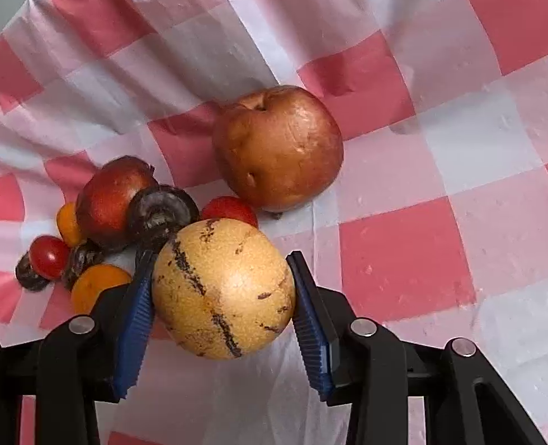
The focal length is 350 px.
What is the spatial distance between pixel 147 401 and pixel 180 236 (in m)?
0.108

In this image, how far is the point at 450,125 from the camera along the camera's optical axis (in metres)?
0.161

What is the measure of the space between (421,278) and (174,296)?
0.315ft

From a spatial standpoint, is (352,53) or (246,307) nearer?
(246,307)

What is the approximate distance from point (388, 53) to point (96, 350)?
18.2 cm

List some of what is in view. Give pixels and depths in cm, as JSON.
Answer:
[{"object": "speckled yellow fruit", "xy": [223, 288], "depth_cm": 9.2}]

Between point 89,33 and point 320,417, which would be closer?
point 320,417

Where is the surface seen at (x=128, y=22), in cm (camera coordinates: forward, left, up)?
(14.6, 7.3, 10.3)

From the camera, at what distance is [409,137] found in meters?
0.173

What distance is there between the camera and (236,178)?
15.9cm

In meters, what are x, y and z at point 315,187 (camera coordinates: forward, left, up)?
(0.161, -0.020, 0.016)

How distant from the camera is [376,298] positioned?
0.136m

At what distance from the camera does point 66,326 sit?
0.231ft

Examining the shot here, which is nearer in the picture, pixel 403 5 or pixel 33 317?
pixel 403 5

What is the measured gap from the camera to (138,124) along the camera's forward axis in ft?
0.687

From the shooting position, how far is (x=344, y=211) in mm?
168

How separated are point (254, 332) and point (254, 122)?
9.3 cm

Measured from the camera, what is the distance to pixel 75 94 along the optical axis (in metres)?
0.186
